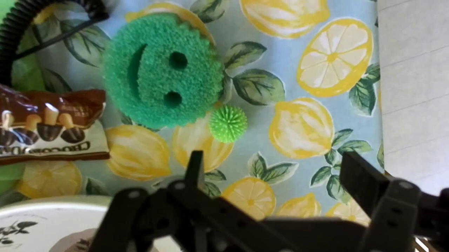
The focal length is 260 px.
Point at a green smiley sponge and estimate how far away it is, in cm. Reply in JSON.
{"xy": [154, 77], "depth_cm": 21.3}
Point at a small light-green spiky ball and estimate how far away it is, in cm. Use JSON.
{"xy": [228, 124], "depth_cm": 24.6}
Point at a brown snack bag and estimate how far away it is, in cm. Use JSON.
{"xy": [52, 123], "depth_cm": 23.5}
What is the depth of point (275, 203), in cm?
33.5
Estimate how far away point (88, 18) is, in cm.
22.0
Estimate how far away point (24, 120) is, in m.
0.23
